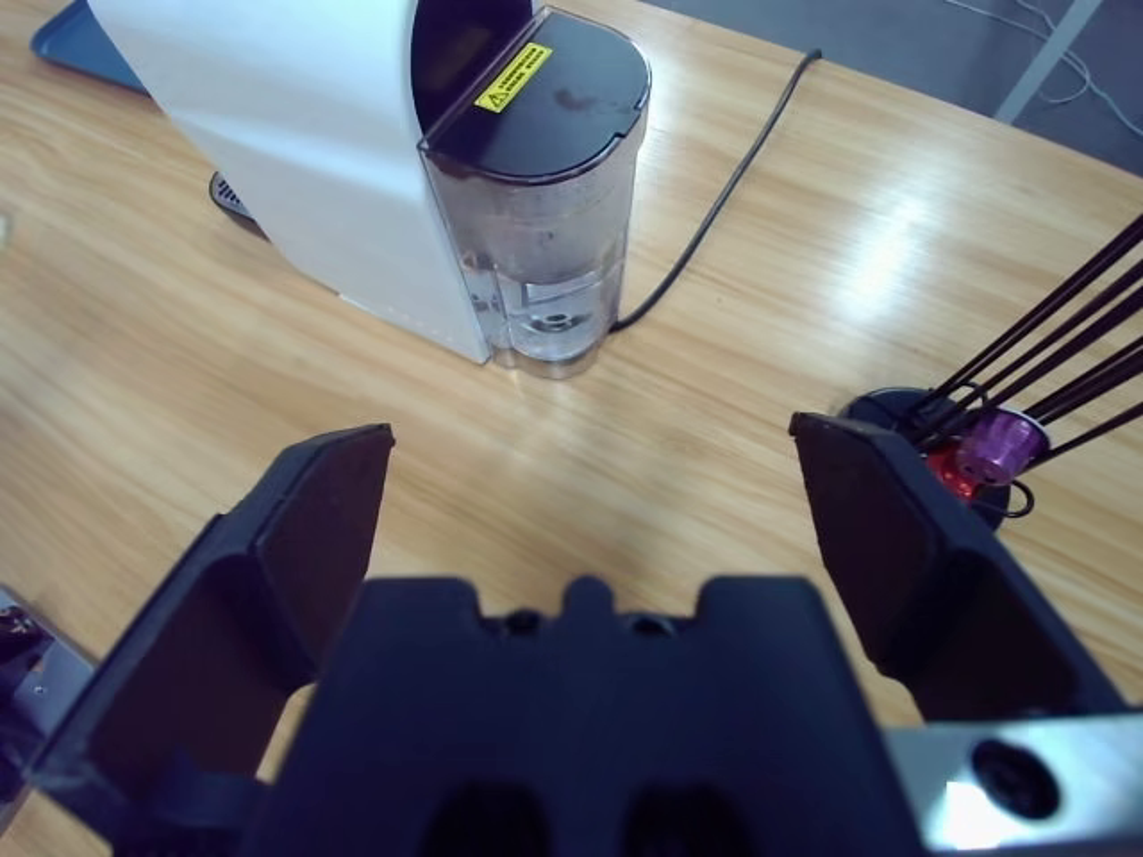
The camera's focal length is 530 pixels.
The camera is 32 cm above the table.
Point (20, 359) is 0 cm above the table.
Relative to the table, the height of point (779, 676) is 26 cm.
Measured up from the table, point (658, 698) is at 26 cm.
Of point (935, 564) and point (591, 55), point (591, 55) is lower.
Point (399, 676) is 26 cm above the table.
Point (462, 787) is 27 cm above the table.
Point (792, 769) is 27 cm above the table.
